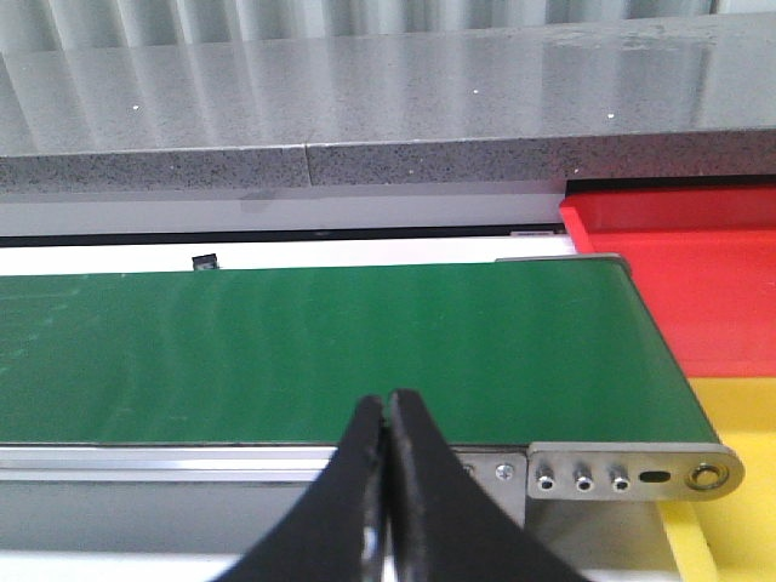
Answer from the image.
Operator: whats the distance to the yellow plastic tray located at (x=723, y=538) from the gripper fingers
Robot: about 230 millimeters
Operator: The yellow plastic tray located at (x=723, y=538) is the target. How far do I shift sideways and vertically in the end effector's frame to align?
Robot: right by 148 millimeters; down by 134 millimeters
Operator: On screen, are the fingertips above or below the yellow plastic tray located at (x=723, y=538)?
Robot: above
